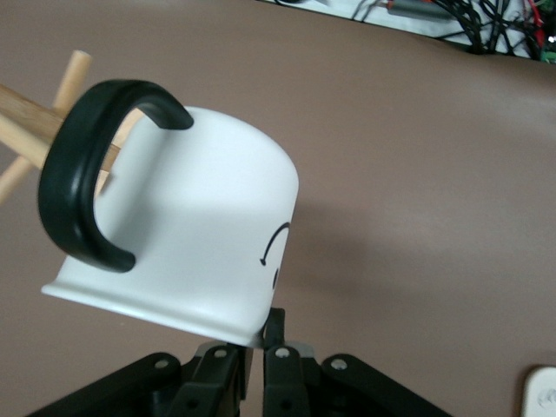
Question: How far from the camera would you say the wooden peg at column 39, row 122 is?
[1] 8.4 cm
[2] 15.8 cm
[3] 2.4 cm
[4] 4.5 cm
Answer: [2]

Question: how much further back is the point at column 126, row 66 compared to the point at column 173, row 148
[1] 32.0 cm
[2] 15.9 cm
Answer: [1]

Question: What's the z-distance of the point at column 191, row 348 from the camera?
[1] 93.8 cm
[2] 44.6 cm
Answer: [2]

